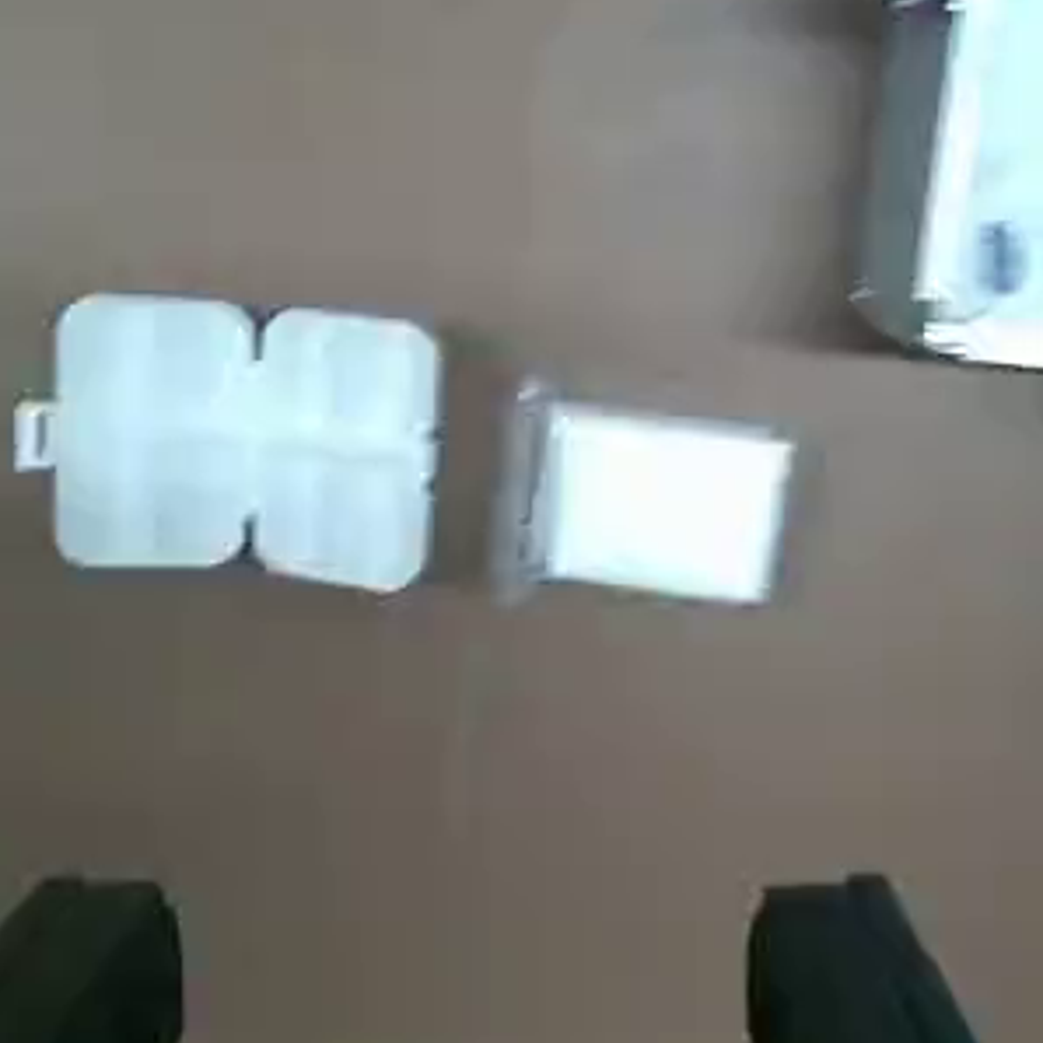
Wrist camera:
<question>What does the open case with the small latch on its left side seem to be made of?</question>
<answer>Translucent white plastic</answer>
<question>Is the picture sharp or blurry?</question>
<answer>Blurry and low in detail</answer>
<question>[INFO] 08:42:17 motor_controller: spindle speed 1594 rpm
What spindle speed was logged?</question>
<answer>The logged spindle speed was 1594 rpm.</answer>
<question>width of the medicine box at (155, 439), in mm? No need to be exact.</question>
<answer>108</answer>
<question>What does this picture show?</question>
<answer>An open white plastic case with compartments and a white rectangular packet lie on a brown surface, with part of a pale container at the top right and two dark gripper fingers at the bottom.</answer>
